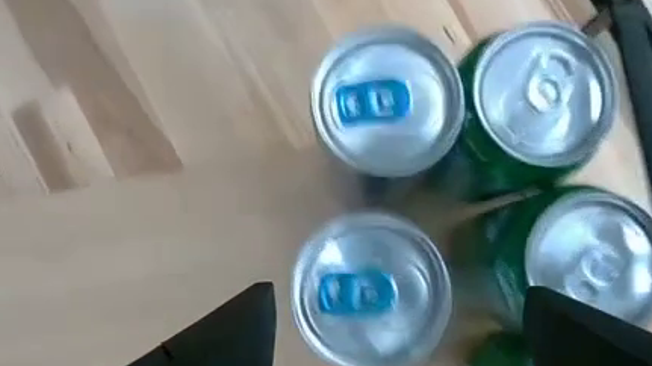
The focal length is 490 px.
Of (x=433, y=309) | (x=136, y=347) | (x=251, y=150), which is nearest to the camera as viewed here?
(x=433, y=309)

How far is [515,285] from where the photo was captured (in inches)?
6.67

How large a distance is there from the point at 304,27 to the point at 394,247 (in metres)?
0.24

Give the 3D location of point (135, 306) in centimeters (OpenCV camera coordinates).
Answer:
(-11.1, 7.2, 29.1)

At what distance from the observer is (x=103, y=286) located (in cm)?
29.4

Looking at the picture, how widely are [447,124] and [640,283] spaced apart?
0.288 feet

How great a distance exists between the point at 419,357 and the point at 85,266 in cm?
22.4

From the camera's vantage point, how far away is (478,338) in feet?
0.92

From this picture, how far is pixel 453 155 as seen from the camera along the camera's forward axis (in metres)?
0.20

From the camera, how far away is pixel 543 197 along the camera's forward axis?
0.18 meters

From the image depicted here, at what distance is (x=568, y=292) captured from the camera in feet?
0.53

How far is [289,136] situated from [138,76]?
115mm

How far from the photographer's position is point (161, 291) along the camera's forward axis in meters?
0.29

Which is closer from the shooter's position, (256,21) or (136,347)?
(136,347)

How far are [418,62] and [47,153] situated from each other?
11.47 inches

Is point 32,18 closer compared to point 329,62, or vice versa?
point 329,62

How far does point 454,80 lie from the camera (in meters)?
0.17

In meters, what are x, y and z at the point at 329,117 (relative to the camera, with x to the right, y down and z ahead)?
(0.001, -0.021, 0.164)

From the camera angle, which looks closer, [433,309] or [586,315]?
[586,315]

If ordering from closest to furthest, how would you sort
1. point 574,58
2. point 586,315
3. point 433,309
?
point 586,315
point 433,309
point 574,58

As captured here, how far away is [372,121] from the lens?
0.16 m

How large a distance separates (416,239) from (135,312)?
0.20 m

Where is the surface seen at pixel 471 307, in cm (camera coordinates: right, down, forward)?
(8.7, 7.4, 28.2)
